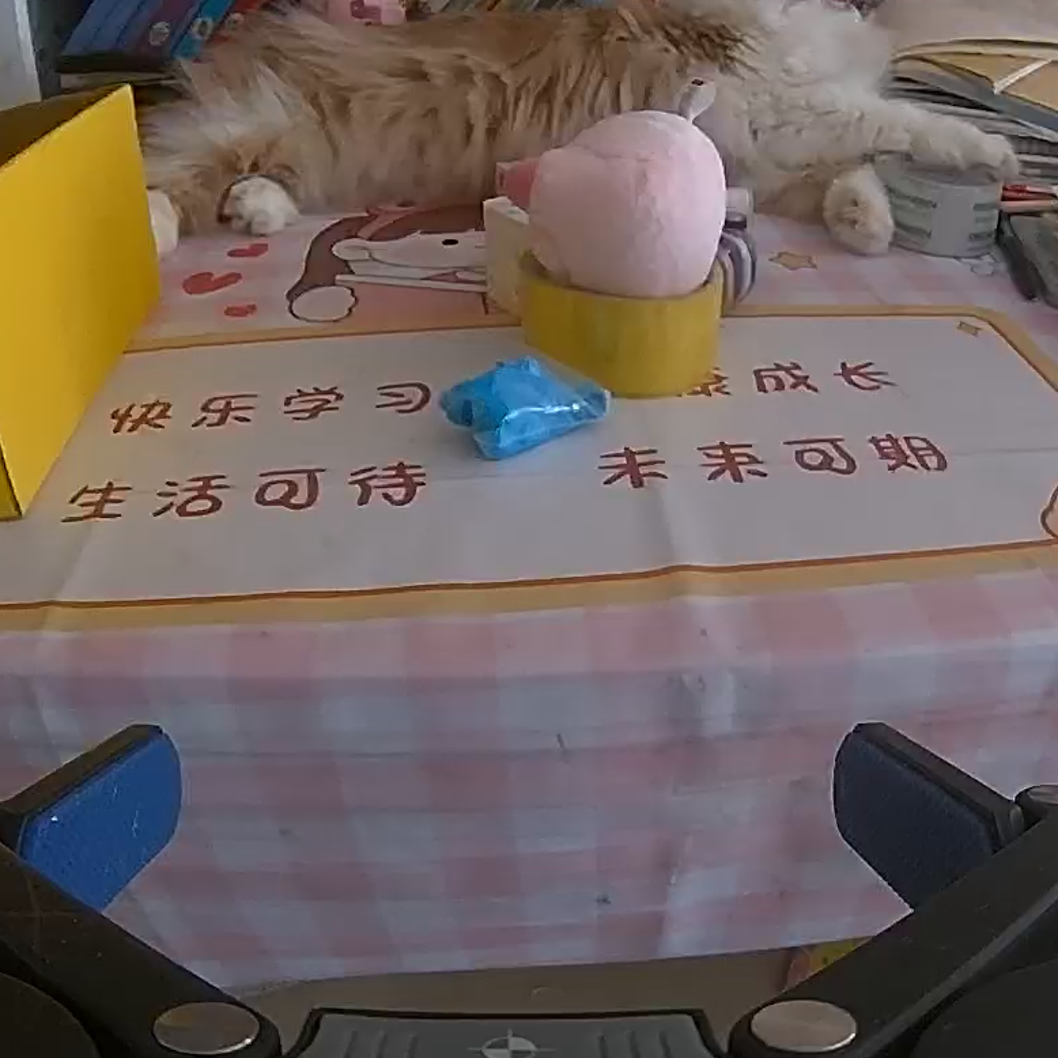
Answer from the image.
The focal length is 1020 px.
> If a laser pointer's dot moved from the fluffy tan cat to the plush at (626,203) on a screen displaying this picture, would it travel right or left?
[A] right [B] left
A
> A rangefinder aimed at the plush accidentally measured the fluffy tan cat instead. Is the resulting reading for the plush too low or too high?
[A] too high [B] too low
A
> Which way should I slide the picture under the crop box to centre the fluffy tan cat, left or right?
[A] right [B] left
A
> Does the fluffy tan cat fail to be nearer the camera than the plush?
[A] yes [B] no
A
